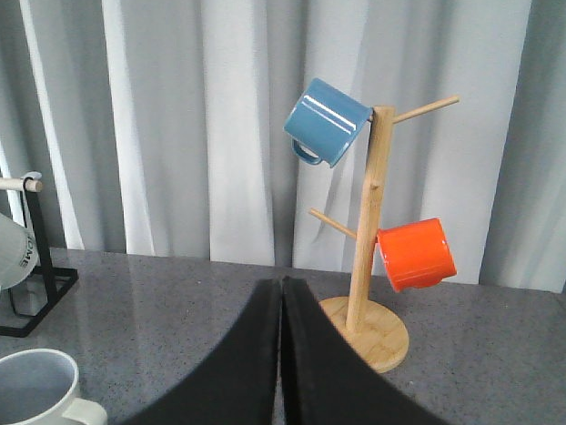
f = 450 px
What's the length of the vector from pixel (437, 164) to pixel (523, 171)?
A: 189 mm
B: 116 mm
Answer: B
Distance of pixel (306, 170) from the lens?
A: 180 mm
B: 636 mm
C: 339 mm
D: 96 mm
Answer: B
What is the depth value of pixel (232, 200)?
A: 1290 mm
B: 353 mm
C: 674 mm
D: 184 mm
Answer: C
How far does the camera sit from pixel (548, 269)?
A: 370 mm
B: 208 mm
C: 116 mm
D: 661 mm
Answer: D
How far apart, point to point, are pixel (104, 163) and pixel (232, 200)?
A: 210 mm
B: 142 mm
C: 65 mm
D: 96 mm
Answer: A
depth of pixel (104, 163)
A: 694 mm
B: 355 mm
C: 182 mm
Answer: A
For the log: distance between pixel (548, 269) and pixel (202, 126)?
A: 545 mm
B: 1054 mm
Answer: A
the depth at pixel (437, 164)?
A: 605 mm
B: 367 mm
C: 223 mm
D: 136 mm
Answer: A
